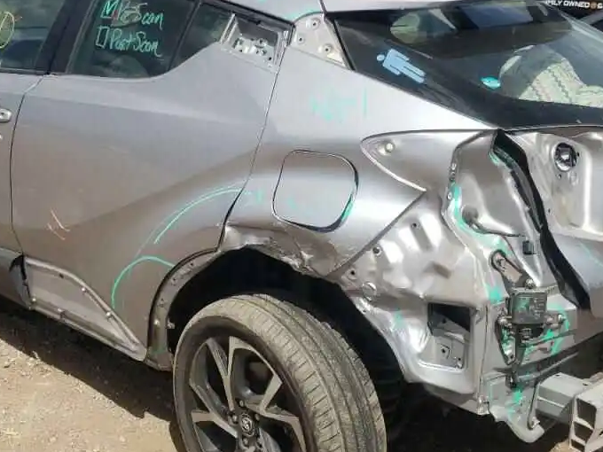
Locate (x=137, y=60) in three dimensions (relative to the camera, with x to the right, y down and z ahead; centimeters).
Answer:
(-57, -57, 306)

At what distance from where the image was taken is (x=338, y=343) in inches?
102

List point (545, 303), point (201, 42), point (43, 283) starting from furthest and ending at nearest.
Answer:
point (43, 283)
point (201, 42)
point (545, 303)

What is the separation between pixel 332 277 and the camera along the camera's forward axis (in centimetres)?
248

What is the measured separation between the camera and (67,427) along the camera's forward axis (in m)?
3.37

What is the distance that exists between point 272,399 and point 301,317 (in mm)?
268

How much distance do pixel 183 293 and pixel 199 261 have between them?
257 millimetres

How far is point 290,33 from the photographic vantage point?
2.71 meters

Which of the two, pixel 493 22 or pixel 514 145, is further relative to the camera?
pixel 493 22

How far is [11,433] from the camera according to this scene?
3.31 m

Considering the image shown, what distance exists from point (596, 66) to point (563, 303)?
1072mm

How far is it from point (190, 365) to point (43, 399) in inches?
37.9

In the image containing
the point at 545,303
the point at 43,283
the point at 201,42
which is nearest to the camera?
the point at 545,303

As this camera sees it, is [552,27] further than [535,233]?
Yes

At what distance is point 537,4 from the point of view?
10.9 ft

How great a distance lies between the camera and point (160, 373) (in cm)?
387

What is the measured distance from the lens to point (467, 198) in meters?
2.41

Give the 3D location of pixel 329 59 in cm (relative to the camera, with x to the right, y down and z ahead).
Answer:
(8, -49, 262)

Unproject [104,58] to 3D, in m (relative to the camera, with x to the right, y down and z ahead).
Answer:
(-0.71, -0.60, 3.16)

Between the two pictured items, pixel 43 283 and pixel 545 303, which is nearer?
pixel 545 303

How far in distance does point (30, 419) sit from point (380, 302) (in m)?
1.68

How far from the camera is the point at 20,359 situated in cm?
386

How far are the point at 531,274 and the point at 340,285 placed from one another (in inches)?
20.0
